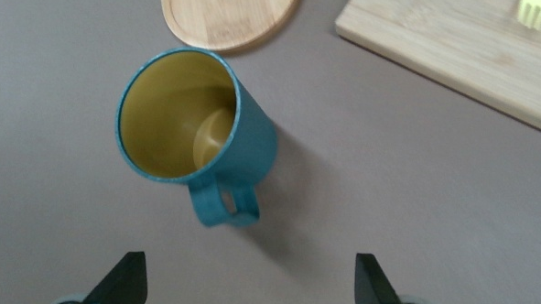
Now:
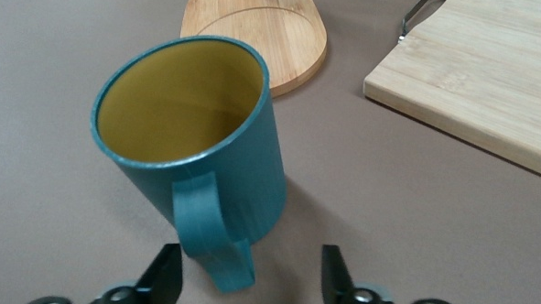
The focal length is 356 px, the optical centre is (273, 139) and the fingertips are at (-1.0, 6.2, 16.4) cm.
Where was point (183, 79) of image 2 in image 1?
[175, 76]
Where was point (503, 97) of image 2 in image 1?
[458, 32]
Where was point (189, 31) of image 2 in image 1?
out of view
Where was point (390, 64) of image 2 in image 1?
[359, 2]
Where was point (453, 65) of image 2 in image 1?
out of view
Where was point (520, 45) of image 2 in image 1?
out of view
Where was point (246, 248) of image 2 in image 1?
[249, 190]
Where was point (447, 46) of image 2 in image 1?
out of view
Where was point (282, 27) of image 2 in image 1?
out of view
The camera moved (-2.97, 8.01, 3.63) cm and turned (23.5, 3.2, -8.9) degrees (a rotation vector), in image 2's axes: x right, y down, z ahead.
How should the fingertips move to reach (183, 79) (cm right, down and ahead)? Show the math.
In image 1: (175, 76)
Lens distortion: small
Without the rotation = (175, 76) rotated by (-23.5, -3.2, 8.9) degrees = (152, 207)
Shift in y = 207 - 79 = 128 px
Pixels from centre = 207 - 139 = 68 px
Depth = (focal length · move down - pixels from centre · move ahead) / shift = (356 · 8.01 - 68 · 3.63) / 128 = (2851.56 - 246.84) / 128 = 2604.72 / 128 = 20.3 cm
Right of the camera = (x - centre x) · depth / focal length = (183 - 273) · 20.3 / 356 = -5.1 cm
Down from the camera = (y - centre y) · depth / focal length = (79 - 139) · 20.3 / 356 = -3.4 cm
From the fingertips = (right, down, depth) - fingertips = (-5.1, -3.4, 20.3) - (-1.0, 6.2, 16.4) = (-4.1, -9.6, 3.9) cm
Between the fingers? no
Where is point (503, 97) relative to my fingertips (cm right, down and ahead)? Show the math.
In image 1: (458, 32)
Lens distortion: small
Without the rotation = (458, 32) rotated by (-23.5, -3.2, 8.9) degrees = (432, 208)
Shift in y = 208 - 97 = 111 px
Pixels from centre = 208 - 139 = 69 px
Depth = (focal length · move down - pixels from centre · move ahead) / shift = (356 · 8.01 - 69 · 3.63) / 111 = (2851.56 - 250.47) / 111 = 2601.09 / 111 = 23.4 cm
Right of the camera ≈ 15.3 cm
Down from the camera ≈ -2.8 cm
From the fingertips = (right, down, depth) - fingertips = (15.3, -2.8, 23.4) - (-1.0, 6.2, 16.4) = (16.3, -9.0, 7.0) cm
Between the fingers? no
